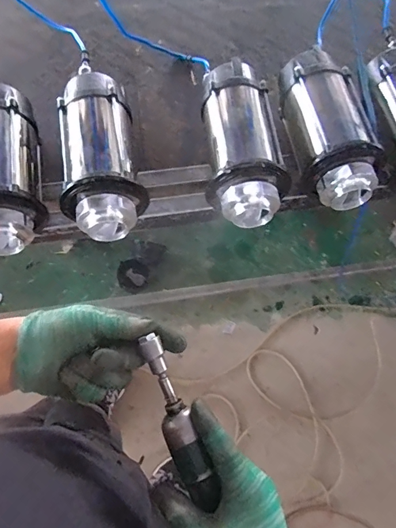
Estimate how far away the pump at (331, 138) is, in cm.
68.7
